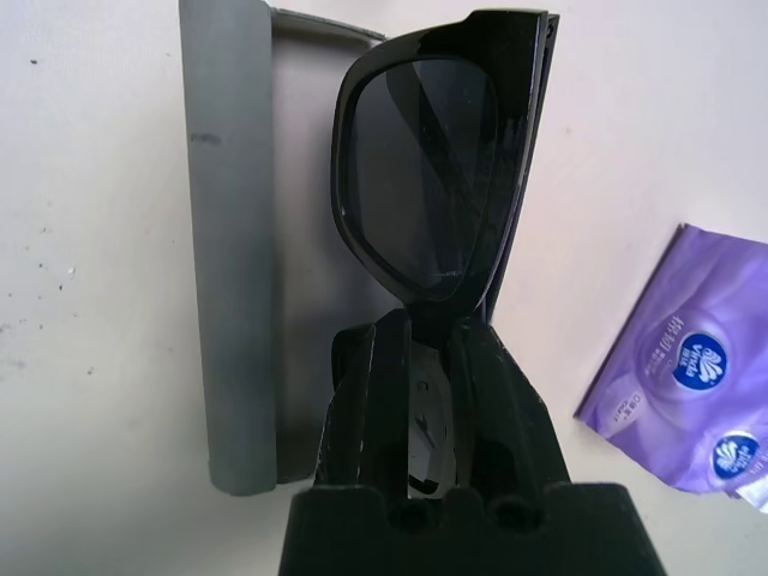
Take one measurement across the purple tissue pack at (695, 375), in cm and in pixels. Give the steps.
True size ≈ 11.9 cm
Opposite edges: (667, 483), (733, 237)
Apparent size = √((733 - 667)² + (483 - 237)²) = 255 px
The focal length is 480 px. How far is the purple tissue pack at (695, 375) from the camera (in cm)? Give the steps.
Depth = focal length × true size / apparent size = 480 × 11.9 / 255 = 22.4 cm
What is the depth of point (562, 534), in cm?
5.6
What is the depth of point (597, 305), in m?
0.244
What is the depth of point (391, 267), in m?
0.125
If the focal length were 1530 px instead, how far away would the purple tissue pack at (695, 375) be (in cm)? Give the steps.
Depth = focal length × true size / apparent size = 1530 × 11.9 / 255 = 71.4 cm
